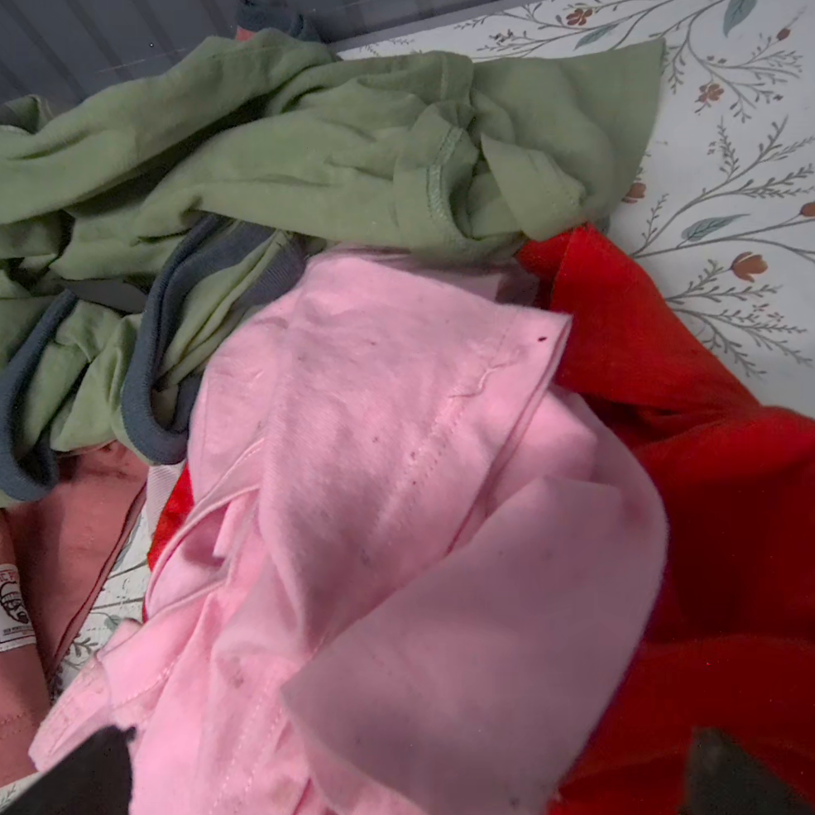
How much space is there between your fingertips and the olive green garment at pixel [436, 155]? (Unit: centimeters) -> 23.1 cm
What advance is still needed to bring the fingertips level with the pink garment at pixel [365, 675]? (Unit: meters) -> 0.026 m
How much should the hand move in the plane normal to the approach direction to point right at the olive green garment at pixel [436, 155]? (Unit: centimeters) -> 1.4 cm to the right, then 8.2 cm up
